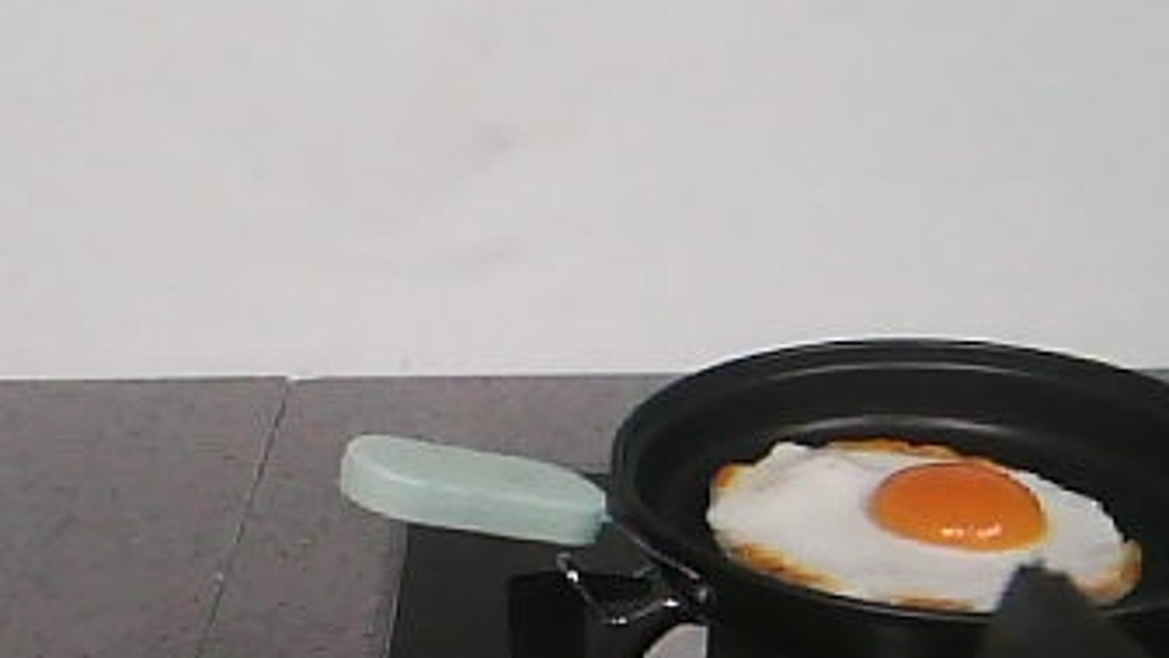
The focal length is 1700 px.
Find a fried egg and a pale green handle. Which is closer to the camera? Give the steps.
Fried egg: pixel (885, 520), depth ≈ 44.2 cm
Pale green handle: pixel (412, 482), depth ≈ 38.6 cm
Comparison: 38.6 < 44.2
Closer: pale green handle
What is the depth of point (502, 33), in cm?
67.7
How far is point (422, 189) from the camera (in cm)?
70.7
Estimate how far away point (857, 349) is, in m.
0.514
